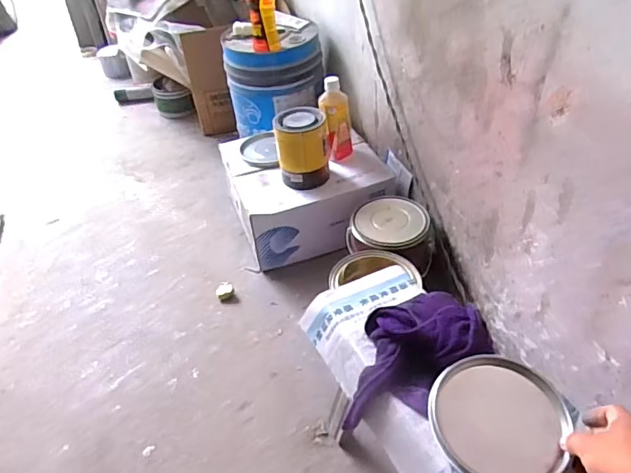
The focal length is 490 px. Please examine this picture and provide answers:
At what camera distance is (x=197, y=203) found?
135.3cm

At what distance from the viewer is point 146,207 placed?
135.1 cm

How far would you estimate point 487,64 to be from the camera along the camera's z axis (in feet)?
2.362

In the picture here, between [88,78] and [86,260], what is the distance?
4.145 feet

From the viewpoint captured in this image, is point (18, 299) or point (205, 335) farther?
point (18, 299)

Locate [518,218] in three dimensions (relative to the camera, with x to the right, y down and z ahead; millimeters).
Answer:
(308, -27, 740)

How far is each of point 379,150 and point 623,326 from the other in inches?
28.82

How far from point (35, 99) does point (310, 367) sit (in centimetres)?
174.2

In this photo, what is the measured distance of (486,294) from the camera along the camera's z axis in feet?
2.909

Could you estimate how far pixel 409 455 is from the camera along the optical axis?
558 mm

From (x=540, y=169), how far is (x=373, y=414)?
396 millimetres

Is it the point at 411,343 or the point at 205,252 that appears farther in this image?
the point at 205,252

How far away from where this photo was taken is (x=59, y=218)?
1.326 meters

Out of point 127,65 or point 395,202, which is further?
point 127,65

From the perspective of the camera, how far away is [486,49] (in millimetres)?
714

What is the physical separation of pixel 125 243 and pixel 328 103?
2.034 feet

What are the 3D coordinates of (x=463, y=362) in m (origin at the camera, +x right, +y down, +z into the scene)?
(0.172, 0.147, 0.567)

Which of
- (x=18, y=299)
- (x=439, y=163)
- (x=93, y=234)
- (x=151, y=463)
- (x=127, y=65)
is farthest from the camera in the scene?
(x=127, y=65)

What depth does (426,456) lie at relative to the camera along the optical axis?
535mm

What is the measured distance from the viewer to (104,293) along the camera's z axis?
111.2 cm

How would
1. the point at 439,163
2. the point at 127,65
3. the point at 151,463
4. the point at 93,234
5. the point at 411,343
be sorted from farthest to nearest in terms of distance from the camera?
the point at 127,65
the point at 93,234
the point at 439,163
the point at 151,463
the point at 411,343

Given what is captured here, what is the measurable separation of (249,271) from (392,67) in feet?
1.793

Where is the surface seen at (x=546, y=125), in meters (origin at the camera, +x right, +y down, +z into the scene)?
(0.301, -0.145, 0.636)
